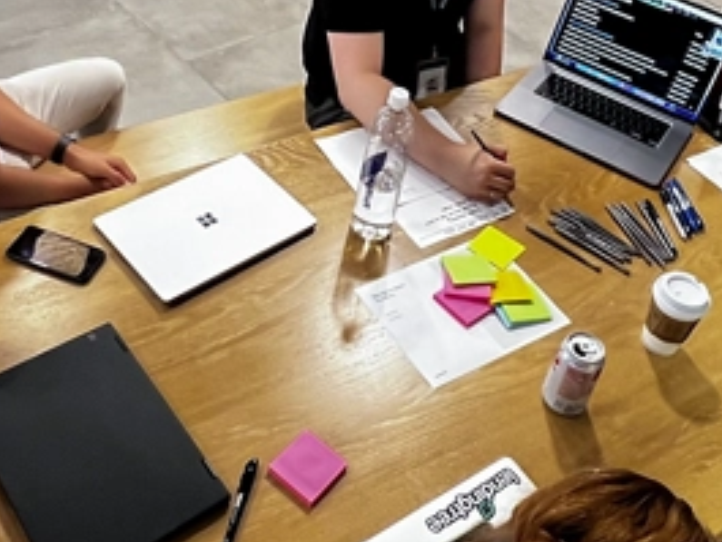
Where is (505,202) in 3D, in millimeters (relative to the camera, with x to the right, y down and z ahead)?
(238, -112, 1654)

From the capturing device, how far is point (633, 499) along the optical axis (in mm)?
755

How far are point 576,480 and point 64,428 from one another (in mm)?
677

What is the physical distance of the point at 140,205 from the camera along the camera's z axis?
1523mm

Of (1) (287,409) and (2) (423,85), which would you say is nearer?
(1) (287,409)

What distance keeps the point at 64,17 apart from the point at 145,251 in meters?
2.46

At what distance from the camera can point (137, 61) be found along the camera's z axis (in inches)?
134

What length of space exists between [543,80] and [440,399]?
0.86 m

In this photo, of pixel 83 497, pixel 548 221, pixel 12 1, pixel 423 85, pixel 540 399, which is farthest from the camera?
pixel 12 1

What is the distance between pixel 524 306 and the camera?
145 centimetres

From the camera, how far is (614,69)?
1.90 metres

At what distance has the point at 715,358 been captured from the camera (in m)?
1.44

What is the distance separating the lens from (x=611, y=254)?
61.9 inches

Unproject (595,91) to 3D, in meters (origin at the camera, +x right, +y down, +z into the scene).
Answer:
(0.43, -0.34, 1.88)

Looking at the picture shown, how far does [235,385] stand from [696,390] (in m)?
0.64

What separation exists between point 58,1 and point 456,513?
3.10m

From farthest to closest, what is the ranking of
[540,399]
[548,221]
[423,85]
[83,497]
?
[423,85] > [548,221] > [540,399] > [83,497]

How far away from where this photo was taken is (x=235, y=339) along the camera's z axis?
1.35 metres

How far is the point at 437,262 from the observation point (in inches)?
59.6

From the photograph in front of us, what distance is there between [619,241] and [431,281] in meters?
0.33

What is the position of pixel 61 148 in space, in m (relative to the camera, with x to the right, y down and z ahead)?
(-0.67, -0.27, 2.10)

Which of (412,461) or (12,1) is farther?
(12,1)

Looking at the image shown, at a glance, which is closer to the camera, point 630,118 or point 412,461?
point 412,461
